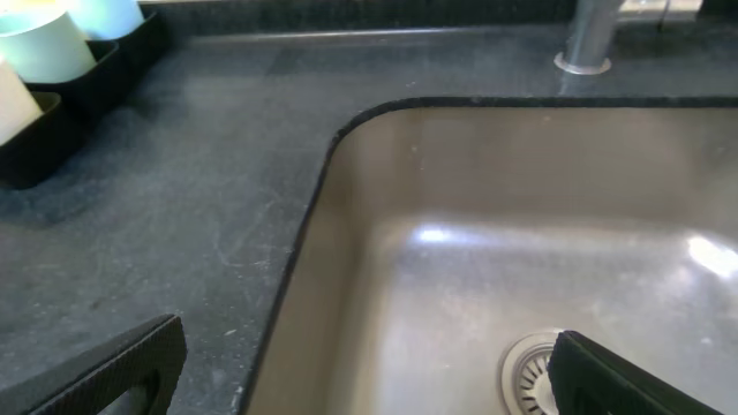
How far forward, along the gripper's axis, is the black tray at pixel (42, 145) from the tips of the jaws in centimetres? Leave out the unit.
23

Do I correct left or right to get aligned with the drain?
right

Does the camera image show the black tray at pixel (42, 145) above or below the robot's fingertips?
above

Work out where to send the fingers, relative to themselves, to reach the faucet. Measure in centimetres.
right by 19; up by 7; forward by 29

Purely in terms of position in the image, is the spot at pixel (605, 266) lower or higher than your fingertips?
higher

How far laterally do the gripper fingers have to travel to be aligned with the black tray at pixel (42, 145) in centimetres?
left by 28

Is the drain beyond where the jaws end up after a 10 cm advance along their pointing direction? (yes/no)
yes

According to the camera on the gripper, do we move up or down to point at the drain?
down

